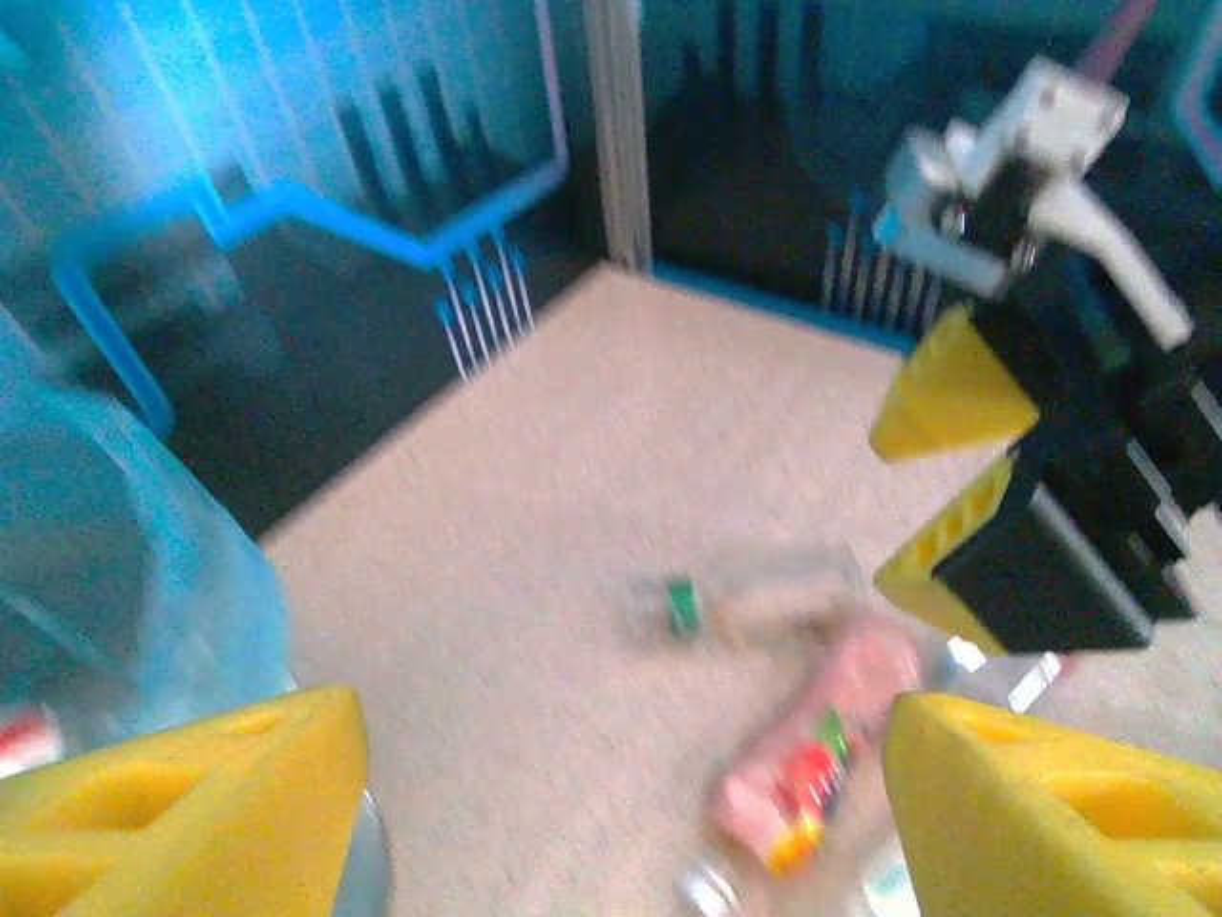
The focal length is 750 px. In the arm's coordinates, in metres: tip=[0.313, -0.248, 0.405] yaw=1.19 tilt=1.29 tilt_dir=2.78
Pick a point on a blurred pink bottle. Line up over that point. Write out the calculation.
Blurred pink bottle: pixel (821, 755)
Going straight down, the gripper lands: below the picture
Error right in the picture ~ 0.087 m
Error up in the picture ~ 0.146 m
Picture right, in the arm's axes = (cos(yaw), sin(yaw)) = (cos(1.19), sin(1.19)) = (0.372, 0.928)
Picture up, in the arm's axes = (-sin(yaw), cos(yaw)) = (-0.928, 0.372)
Move = error right * picture right + error up * picture up = 0.087 * (0.372, 0.928) + 0.146 * (-0.928, 0.372) = (-0.103, 0.135) m
New position = tip + move = (0.313, -0.248) + (-0.103, 0.135) = (0.210, -0.113) m
Distance to move = sqrt((-0.103)**2 + 0.135**2) = 0.170 m
Lined up before the move (within 0.02 m)? 0.170 >= 0.02, so no
